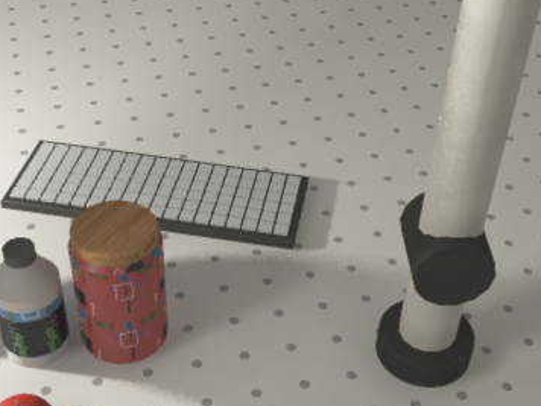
Query: I want to know how far the keyboard at (163,190) is from the bottle at (29,306). Use meters.
Result: 0.294
Query: closer to camera: the jar at (119,280) or the keyboard at (163,190)?
Result: jar
Query: Check whether the distance from the camera to the bottle at (29,306) is below 0.47m.
Result: no
Query: So how far away from us is the point at (137,196) in this picture (meters)?
Result: 1.084
Query: Tell me how far into the scene the point at (53,82) sits, measured from the camera. Use meters.
Result: 1.301
Query: Is distance camera to the point at (25,195) smaller than 2.3m?
Result: yes
Query: Which is nearest the camera out of the point at (421,292) and the point at (164,172)?
Result: point at (421,292)
